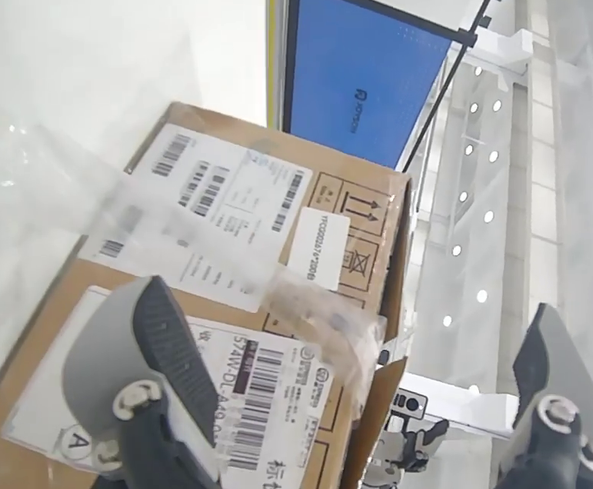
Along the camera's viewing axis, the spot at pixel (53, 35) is 15.8 cm out.
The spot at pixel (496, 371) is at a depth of 542.1 cm.
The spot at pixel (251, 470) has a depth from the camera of 15.7 cm.
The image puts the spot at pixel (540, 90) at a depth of 608.2 cm.
